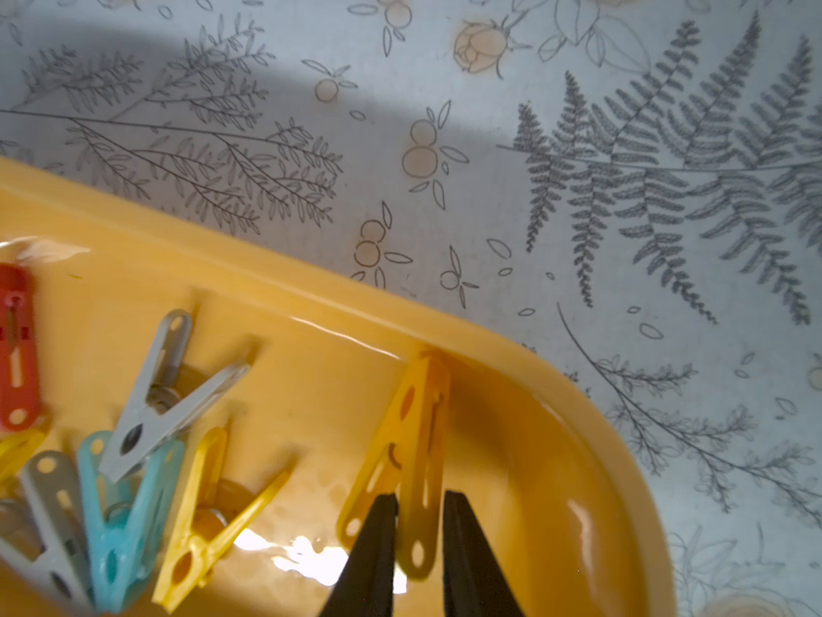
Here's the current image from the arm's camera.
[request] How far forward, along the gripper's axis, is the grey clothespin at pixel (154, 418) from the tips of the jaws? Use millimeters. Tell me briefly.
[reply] Approx. 27 mm.
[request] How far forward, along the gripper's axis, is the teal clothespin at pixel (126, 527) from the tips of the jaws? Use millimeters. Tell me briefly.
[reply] Approx. 12 mm.
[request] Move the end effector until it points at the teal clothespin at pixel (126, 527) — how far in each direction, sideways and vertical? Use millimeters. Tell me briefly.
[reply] Correction is 99 mm left and 25 mm down.
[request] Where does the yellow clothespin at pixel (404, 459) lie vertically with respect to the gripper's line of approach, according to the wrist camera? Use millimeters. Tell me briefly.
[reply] Around 13 mm up, I think.
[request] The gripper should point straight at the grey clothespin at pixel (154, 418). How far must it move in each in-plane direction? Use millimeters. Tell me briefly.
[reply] Move the gripper 90 mm left and 6 mm up.
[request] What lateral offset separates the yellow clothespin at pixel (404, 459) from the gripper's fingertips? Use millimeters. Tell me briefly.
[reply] Best guess: 4 mm left.
